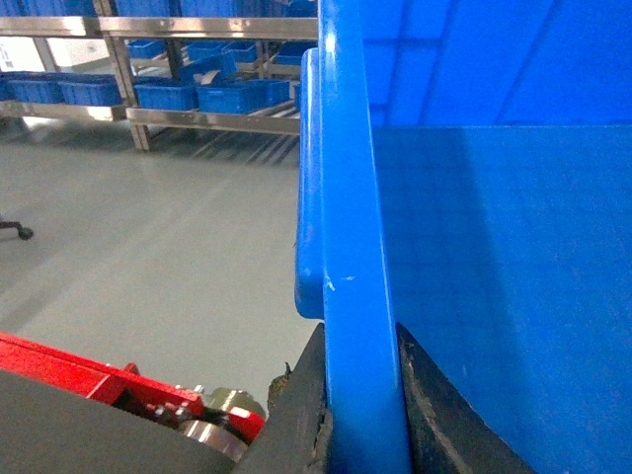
I need to know which of the point at (x=477, y=110) and the point at (x=437, y=296) is farther from the camera. -> the point at (x=477, y=110)
Could you estimate how far the point at (x=508, y=184) is from the camera? -> approx. 29.4 centimetres
Depth to the point at (x=591, y=201), please. -> approx. 29.0 centimetres
Which is nearer to us in this shot, the point at (x=401, y=372) or the point at (x=513, y=338)? -> the point at (x=401, y=372)
How far does the camera sit from the point at (x=546, y=43)? -> approx. 26.4 centimetres
